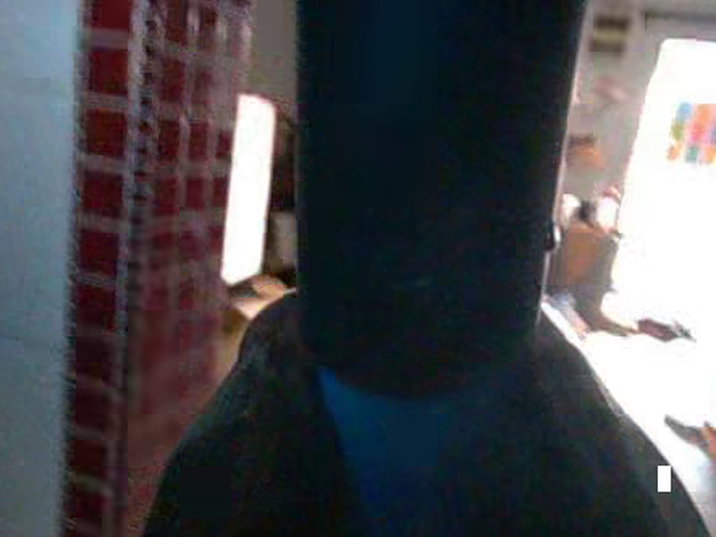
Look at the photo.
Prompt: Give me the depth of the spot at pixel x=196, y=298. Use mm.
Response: Estimated at 672 millimetres.

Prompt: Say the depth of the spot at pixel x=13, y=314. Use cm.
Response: Roughly 60.8 centimetres from the viewpoint.

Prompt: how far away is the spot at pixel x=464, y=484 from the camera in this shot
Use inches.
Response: 2.7 inches.

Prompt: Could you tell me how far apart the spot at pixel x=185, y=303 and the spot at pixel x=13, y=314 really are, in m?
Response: Best guess: 0.158 metres.

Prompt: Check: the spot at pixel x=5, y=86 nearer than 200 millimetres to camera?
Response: No

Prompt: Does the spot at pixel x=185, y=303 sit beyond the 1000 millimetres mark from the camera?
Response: No

